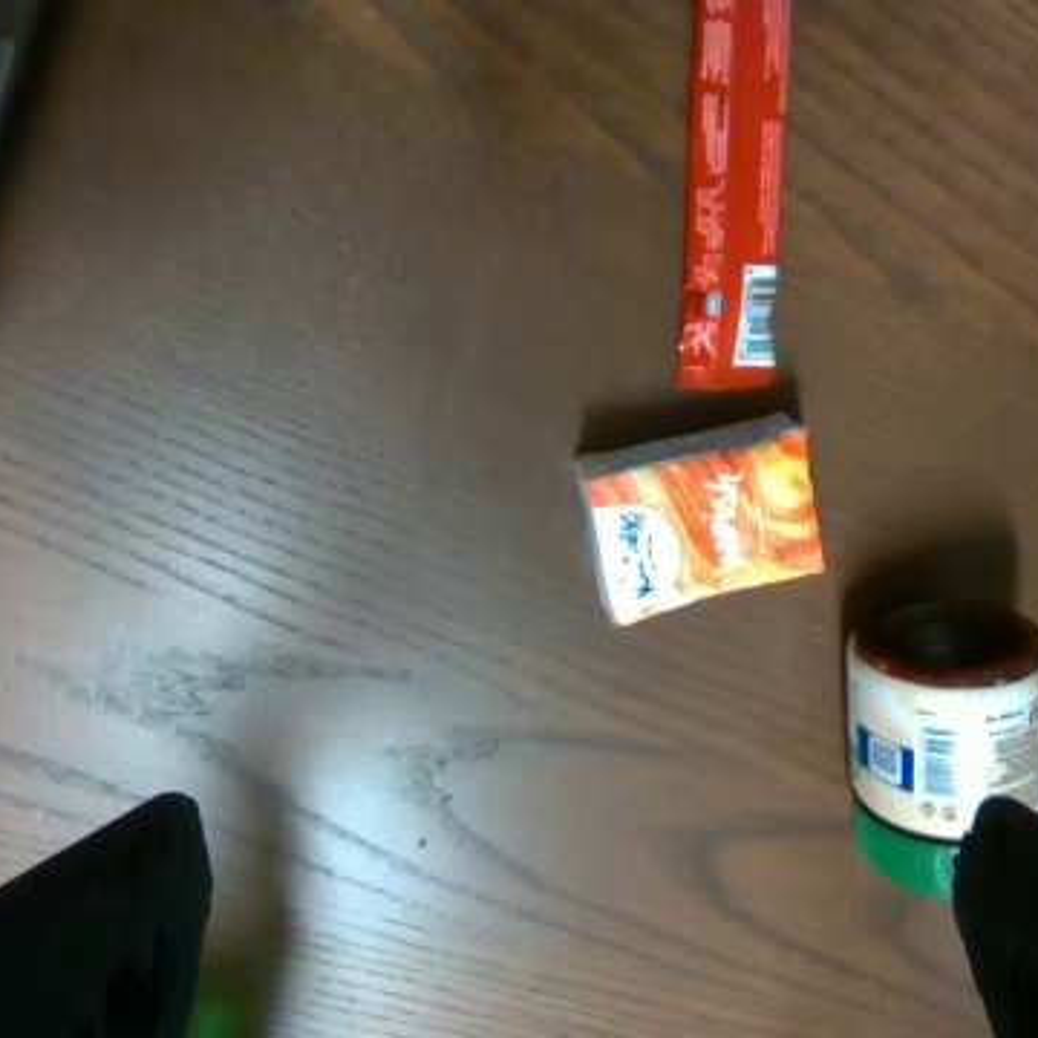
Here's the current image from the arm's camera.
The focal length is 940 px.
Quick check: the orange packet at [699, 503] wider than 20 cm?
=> Nope
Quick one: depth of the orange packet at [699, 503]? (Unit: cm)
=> 29.3 cm
